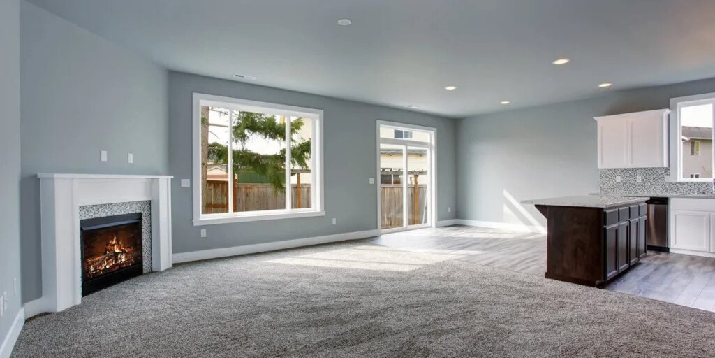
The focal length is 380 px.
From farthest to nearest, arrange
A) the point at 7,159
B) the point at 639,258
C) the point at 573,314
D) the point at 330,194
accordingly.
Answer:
the point at 330,194 > the point at 639,258 > the point at 573,314 > the point at 7,159

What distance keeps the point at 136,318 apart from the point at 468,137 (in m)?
7.96

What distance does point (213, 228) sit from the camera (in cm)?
549

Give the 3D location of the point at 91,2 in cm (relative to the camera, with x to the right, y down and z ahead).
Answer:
(-226, -150, 322)

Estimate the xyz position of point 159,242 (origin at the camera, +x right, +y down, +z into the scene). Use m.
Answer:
(-2.45, 0.78, 4.69)

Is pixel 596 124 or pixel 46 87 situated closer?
pixel 46 87

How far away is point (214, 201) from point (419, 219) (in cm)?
486

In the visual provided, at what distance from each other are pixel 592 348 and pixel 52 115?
4778mm

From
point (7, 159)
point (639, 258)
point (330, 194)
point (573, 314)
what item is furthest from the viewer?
point (330, 194)

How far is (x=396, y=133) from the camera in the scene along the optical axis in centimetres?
831

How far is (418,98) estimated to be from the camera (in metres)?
7.10

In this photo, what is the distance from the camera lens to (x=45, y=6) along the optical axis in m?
3.32

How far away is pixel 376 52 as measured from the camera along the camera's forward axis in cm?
451

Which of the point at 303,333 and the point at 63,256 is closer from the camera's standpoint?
the point at 303,333

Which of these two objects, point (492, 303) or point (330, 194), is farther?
point (330, 194)

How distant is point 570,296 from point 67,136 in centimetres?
507

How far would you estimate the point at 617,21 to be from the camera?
12.0 ft

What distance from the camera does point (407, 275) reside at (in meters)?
4.50

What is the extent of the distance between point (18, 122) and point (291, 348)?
2.79 meters

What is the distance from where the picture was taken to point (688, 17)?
3.59 meters

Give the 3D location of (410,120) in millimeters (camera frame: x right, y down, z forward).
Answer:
(1172, -1296, 8430)

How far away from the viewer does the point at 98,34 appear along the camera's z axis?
12.9 ft

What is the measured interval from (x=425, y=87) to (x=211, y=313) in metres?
4.64
